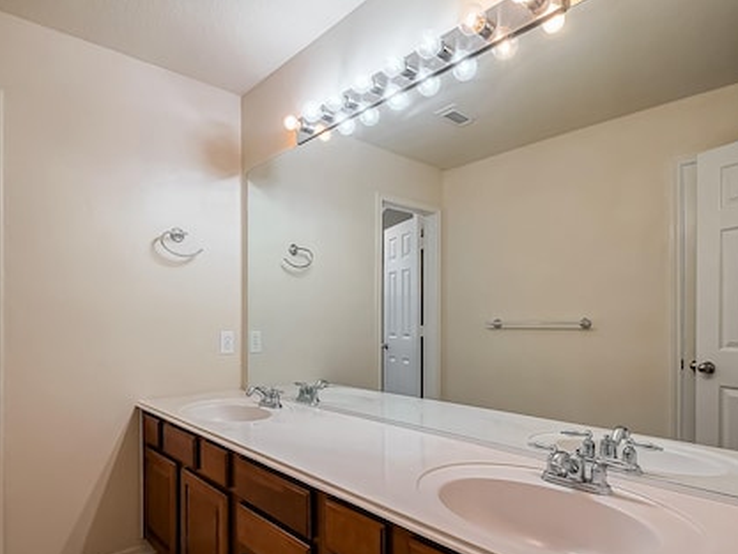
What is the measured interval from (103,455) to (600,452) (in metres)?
2.07

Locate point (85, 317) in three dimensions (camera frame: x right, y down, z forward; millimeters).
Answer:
(-1314, 190, 2041)

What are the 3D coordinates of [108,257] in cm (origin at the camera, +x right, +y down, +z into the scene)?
(-124, -9, 212)

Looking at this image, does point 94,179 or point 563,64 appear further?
point 94,179

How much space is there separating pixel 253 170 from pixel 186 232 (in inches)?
19.9

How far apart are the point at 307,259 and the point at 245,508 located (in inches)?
47.1

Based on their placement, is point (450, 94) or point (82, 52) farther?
point (82, 52)

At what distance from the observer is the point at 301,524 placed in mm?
1229

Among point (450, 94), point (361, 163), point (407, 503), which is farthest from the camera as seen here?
point (361, 163)

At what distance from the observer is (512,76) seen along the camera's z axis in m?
1.54

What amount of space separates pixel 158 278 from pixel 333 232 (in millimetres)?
930

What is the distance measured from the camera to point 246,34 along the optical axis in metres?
2.11

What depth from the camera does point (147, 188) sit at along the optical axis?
7.41ft

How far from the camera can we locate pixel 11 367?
1.83 m

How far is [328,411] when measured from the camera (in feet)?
6.58

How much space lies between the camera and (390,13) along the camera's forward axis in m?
1.86

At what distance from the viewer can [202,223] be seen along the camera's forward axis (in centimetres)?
244

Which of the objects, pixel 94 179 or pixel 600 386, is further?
pixel 94 179

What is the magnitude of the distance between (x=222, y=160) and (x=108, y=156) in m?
0.59

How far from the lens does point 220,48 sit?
2.20 metres

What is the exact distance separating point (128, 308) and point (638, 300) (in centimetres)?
209

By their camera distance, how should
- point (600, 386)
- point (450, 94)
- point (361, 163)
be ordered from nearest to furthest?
1. point (600, 386)
2. point (450, 94)
3. point (361, 163)

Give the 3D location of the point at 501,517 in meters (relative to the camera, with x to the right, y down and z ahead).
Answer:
(0.33, 0.62, 1.19)
